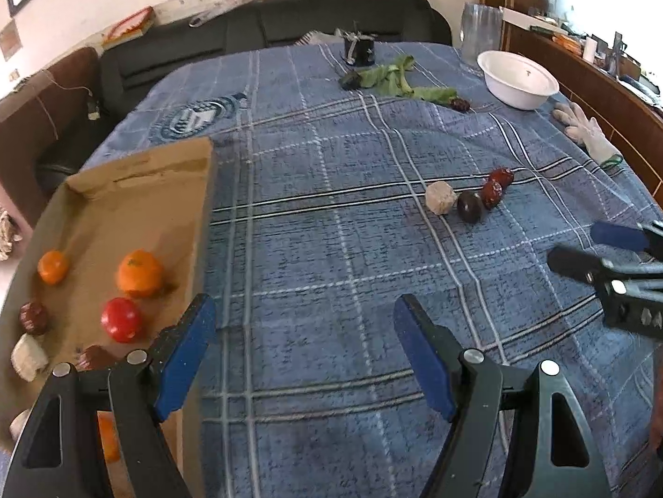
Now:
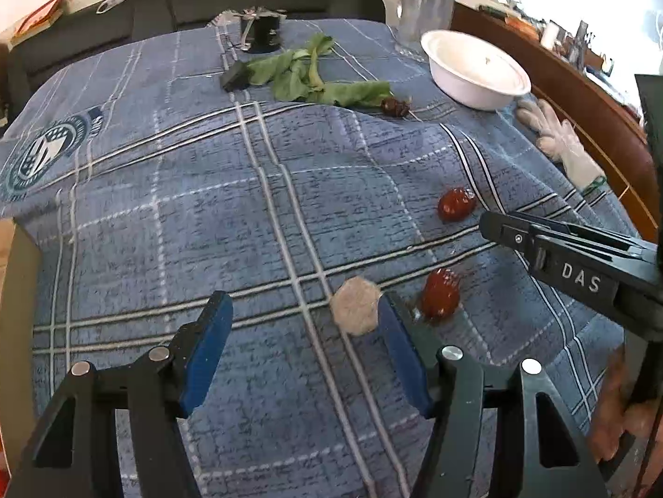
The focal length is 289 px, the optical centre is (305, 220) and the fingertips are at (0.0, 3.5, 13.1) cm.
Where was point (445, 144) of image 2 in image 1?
[492, 125]
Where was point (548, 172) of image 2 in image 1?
[570, 148]
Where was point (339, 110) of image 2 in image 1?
[425, 103]
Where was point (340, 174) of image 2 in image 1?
[429, 135]
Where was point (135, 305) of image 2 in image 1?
[309, 191]
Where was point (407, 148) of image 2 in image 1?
[468, 127]
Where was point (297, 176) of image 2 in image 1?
[404, 133]
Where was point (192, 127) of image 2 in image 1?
[330, 107]
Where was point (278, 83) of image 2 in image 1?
[380, 86]
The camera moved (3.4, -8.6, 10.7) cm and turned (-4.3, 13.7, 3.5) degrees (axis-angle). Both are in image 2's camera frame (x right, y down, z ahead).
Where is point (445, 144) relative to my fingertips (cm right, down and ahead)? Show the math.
In image 1: (492, 125)
Lens distortion: too large to triangulate
Depth by eye ≈ 19.8 cm
Right of the camera ≈ 10.7 cm
Down from the camera ≈ -5.9 cm
Offset = (right, down, depth) − fingertips = (10.7, -5.9, 19.8) − (0.0, 3.5, 13.1) = (10.7, -9.4, 6.7) cm
If I closed now, would that point be between the fingertips? no
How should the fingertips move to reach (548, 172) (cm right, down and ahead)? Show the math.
In image 1: (570, 148)
Lens distortion: too large to triangulate
Depth by eye ≈ 20.8 cm
Right of the camera ≈ 24.1 cm
Down from the camera ≈ -4.7 cm
Offset = (right, down, depth) − fingertips = (24.1, -4.7, 20.8) − (0.0, 3.5, 13.1) = (24.1, -8.2, 7.7) cm
If I closed now, would that point be between the fingertips? no
